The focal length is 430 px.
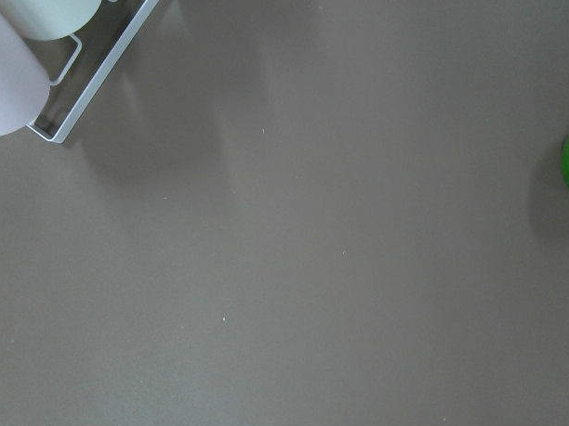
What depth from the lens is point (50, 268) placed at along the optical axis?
0.39 metres

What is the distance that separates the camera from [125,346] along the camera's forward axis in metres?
0.39

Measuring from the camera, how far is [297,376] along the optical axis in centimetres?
37.5

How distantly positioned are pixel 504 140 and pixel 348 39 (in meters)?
0.15

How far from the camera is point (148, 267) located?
0.38 m

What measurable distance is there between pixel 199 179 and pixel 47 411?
0.853ft

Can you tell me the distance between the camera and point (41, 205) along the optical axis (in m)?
0.39

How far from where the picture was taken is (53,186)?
0.39 metres

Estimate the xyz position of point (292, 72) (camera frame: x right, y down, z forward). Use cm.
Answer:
(0.7, -11.8, 36.5)

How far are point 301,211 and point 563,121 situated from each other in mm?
223

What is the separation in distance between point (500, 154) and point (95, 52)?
35.4 cm

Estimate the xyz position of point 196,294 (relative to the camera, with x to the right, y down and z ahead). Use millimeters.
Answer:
(-78, 72, 381)

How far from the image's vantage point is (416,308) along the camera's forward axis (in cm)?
36.4

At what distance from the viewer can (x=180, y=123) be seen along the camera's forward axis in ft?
1.23

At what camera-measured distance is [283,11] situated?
36.4 cm

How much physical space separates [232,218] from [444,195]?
7.05 inches

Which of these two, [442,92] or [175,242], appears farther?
[175,242]

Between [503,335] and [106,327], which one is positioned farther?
[106,327]

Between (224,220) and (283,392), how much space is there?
159mm

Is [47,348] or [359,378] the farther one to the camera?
[47,348]

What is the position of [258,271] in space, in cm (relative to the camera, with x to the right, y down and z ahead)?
(-2.3, 5.1, 37.5)
